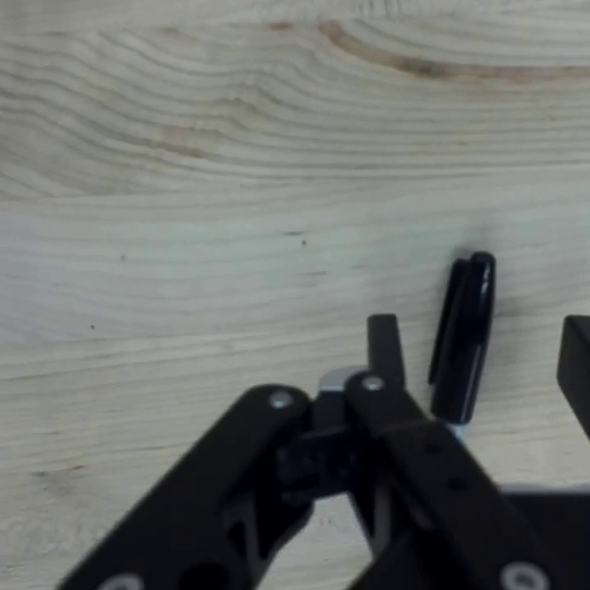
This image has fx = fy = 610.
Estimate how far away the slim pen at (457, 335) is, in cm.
17.9
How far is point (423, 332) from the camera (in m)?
0.182
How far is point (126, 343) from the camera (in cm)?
18.0
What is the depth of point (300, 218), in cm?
17.2
